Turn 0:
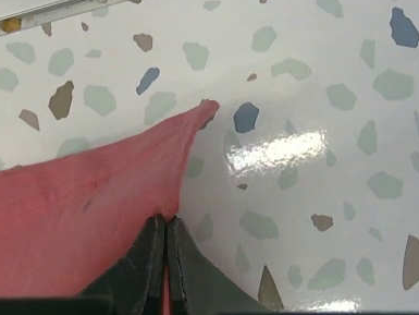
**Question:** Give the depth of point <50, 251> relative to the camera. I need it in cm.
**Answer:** 20.7 centimeters

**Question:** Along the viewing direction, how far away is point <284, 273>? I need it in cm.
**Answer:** 22.2 centimeters

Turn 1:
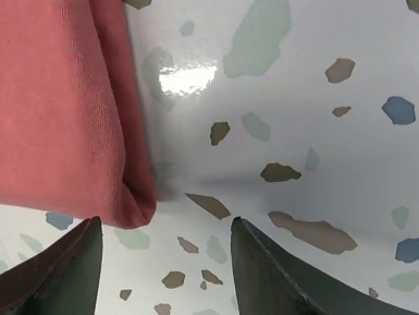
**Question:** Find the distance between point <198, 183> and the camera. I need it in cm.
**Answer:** 16.3 centimeters

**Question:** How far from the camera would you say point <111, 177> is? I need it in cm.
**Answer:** 15.3 centimeters

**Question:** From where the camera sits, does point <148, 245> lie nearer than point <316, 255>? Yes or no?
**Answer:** no

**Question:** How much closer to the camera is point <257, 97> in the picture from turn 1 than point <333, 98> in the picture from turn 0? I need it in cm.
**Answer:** 8.2 centimeters

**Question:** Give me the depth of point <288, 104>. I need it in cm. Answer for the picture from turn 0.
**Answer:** 22.3 centimeters

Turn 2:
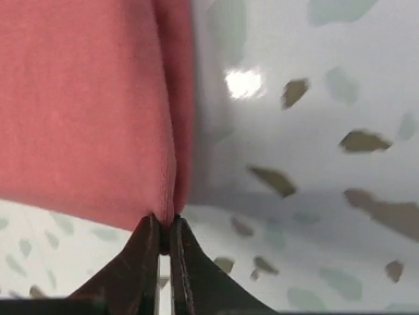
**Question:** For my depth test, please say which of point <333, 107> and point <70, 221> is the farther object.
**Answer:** point <70, 221>

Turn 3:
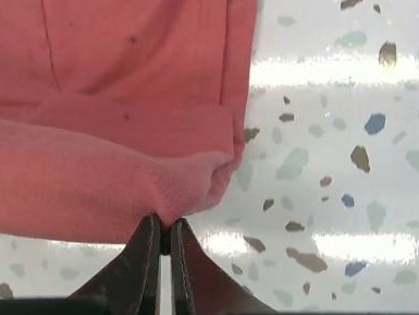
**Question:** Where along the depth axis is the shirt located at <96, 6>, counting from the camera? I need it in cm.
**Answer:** 32.8 centimeters

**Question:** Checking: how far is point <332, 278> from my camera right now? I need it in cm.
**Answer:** 31.8 centimeters

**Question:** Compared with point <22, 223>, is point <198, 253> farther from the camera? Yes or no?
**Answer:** no

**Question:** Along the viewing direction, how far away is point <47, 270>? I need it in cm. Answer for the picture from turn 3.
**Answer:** 34.4 centimeters

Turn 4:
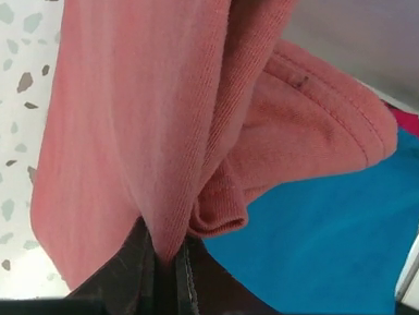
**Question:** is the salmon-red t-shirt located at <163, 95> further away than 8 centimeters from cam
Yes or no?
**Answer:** yes

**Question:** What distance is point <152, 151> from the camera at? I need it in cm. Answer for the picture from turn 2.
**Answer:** 14.3 centimeters

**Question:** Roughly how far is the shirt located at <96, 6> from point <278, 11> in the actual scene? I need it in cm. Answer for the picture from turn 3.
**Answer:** 13.8 centimeters

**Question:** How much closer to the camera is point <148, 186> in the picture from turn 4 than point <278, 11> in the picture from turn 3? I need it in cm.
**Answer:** 19.8 centimeters

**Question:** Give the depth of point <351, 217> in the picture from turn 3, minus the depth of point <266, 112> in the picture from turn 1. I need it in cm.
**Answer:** 17.3 centimeters

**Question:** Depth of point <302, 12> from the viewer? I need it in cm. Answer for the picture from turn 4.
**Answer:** 34.7 centimeters

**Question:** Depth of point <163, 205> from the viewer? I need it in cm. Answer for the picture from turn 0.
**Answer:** 17.5 centimeters

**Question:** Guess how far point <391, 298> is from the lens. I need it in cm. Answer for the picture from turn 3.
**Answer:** 31.4 centimeters

